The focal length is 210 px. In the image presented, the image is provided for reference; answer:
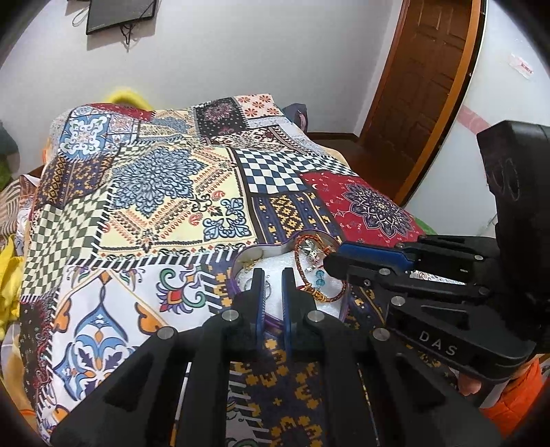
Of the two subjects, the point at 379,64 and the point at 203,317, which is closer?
the point at 203,317

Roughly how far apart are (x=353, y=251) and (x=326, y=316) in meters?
0.069

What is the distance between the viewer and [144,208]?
0.203 m

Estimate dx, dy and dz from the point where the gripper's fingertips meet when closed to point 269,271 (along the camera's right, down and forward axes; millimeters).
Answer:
(-5, 7, 44)

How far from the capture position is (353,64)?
1.345 metres

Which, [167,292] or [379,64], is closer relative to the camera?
[167,292]

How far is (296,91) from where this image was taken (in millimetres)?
1379

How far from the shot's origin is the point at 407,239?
9.47 inches

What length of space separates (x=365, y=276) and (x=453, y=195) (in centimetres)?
108.5

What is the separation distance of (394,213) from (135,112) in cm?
70.6

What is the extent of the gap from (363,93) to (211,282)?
2156 millimetres

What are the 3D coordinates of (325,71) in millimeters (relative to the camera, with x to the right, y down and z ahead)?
(386, -1178, 1326)

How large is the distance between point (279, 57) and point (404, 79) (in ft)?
3.592

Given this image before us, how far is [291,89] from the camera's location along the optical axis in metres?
1.350

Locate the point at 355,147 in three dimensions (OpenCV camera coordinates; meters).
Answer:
(0.808, -0.757, 1.956)

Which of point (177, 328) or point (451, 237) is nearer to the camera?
point (451, 237)

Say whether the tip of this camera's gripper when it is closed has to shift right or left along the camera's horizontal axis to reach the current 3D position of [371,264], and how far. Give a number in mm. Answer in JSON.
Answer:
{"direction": "right", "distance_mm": 58}

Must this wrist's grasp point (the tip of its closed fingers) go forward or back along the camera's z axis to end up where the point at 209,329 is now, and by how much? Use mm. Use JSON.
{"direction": "back", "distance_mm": 62}

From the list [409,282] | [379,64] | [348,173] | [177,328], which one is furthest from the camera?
[379,64]

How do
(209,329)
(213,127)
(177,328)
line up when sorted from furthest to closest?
(213,127) > (177,328) > (209,329)

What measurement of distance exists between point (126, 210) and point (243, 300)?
0.193m

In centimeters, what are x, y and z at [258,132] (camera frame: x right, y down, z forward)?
(-4.7, -24.6, 54.5)

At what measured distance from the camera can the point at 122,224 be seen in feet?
0.598

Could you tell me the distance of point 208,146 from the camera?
30.9 cm

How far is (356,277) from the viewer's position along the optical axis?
11.6 centimetres

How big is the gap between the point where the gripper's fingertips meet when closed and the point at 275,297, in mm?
37

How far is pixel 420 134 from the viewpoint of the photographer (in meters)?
1.309
